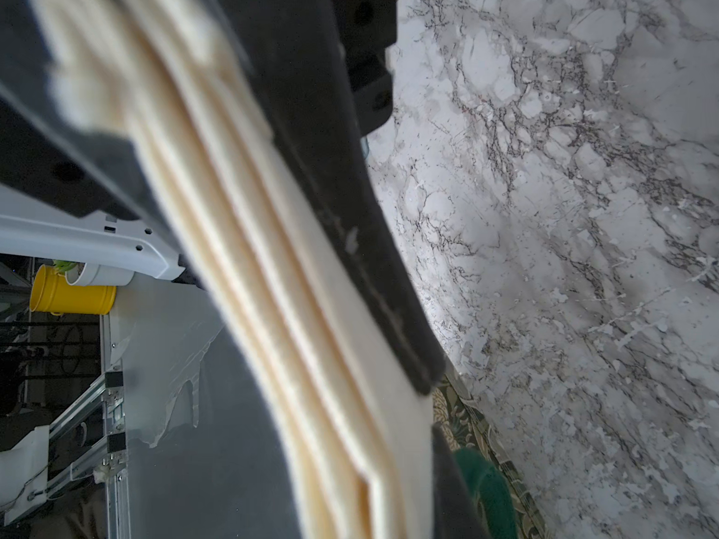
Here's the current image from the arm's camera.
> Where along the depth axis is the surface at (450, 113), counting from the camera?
15.4 inches.
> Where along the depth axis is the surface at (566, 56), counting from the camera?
12.7 inches.
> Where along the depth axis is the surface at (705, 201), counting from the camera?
9.3 inches.
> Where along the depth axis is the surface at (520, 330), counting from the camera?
11.9 inches.
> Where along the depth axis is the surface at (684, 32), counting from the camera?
10.4 inches.
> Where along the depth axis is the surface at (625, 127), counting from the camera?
11.0 inches.
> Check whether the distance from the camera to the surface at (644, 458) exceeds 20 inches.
No.
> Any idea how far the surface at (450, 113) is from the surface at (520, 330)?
10.4 inches.
